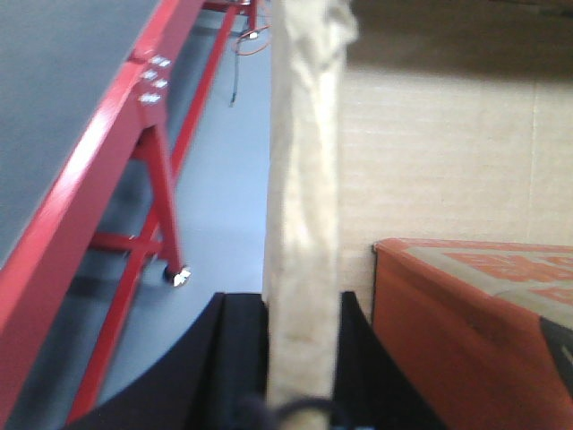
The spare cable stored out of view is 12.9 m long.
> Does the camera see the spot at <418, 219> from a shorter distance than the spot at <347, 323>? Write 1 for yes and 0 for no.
0
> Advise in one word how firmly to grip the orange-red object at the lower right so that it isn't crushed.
Gently
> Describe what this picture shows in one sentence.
A close-up view from a gripper shows a pale, blurry vertical part in front of a beige surface, with an orange-red object at the lower right and a red metal frame standing on a grey-blue floor at the left.
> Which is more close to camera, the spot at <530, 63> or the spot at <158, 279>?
The spot at <530, 63>
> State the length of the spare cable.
It is 12.9 m.
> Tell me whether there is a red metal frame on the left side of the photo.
Yes, there is a red metal frame on the left side.
